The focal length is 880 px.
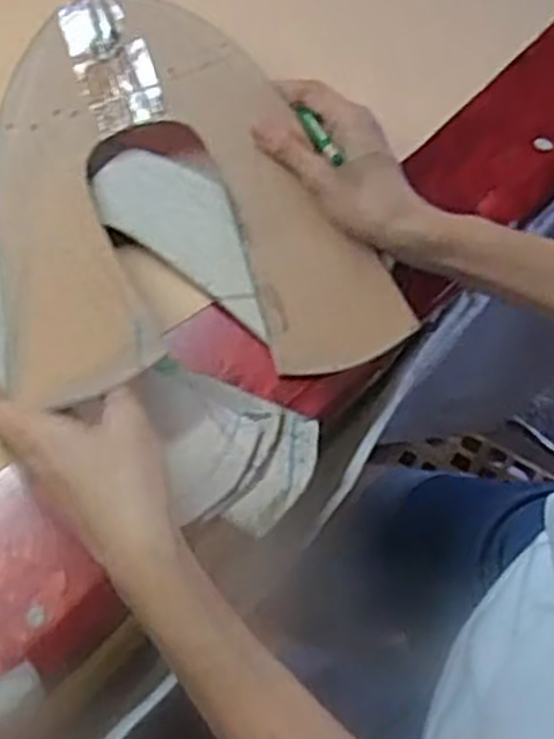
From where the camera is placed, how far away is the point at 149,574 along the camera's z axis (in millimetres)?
349

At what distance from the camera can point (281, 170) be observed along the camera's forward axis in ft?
1.707

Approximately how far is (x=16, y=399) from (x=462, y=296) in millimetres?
287

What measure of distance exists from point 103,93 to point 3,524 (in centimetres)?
26.8

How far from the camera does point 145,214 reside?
0.523 metres

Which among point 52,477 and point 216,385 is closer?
point 52,477

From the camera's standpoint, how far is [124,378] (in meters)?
0.431

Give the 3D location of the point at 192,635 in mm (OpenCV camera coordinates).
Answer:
(-33, 103, 342)

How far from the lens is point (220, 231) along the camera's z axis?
20.50 inches

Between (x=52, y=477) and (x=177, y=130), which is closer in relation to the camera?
(x=52, y=477)

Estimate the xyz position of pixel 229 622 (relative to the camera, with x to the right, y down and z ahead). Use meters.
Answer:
(-0.019, 0.099, 0.346)

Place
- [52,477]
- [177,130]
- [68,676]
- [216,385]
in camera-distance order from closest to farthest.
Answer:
[52,477] < [68,676] < [216,385] < [177,130]

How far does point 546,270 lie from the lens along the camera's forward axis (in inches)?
18.89

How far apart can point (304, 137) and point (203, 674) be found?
317 mm

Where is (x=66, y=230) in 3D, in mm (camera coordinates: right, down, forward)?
(-124, -82, 513)

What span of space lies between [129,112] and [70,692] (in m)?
0.335

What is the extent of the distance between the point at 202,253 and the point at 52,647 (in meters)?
0.233

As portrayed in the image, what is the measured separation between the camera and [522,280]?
1.587 feet

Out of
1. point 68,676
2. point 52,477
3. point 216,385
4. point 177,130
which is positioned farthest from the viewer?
point 177,130

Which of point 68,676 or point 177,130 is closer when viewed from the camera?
point 68,676

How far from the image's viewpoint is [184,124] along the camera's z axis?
0.539 metres

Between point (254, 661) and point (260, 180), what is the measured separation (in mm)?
291

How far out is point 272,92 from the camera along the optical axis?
0.523 m
